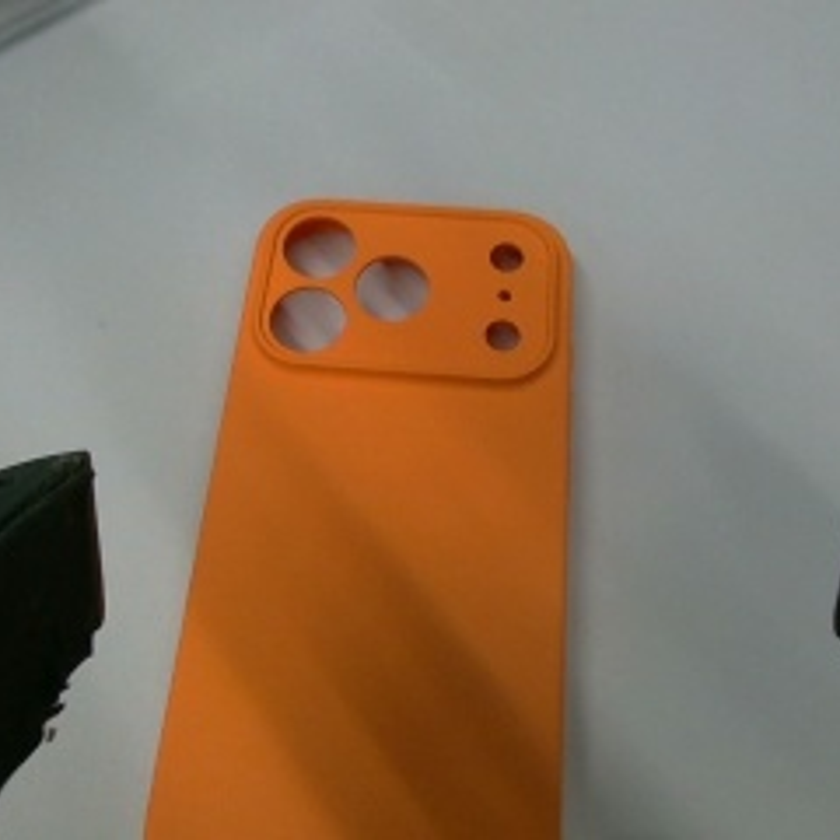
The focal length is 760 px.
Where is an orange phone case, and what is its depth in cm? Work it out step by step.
Pixel: (386, 526)
Edge pixels: (206, 518), (566, 528)
Apparent size = sqrt((566 - 206)**2 + (528 - 518)**2) = 360 px
Physical size ~ 7.3 cm
Depth = focal length * physical size / apparent size = 760 * 7.3 / 360 = 15.4 cm
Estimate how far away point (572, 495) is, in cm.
16.7
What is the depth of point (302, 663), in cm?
14.5
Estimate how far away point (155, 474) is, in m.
0.173
